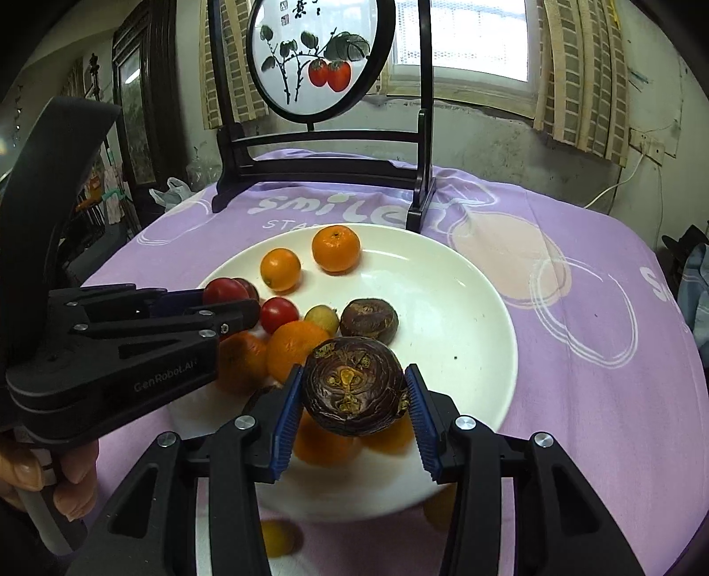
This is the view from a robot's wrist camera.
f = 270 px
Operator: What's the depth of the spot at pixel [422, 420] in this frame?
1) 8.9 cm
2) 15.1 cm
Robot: 1
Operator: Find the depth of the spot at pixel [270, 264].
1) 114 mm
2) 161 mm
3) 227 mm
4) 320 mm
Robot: 3
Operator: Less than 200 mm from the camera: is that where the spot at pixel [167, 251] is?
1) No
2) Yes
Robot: 1
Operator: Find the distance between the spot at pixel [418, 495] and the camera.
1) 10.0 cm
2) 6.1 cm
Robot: 1
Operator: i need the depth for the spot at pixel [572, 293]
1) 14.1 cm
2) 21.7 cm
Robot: 2
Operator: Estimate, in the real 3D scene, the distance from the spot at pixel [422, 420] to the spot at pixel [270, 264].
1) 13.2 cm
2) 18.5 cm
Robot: 2
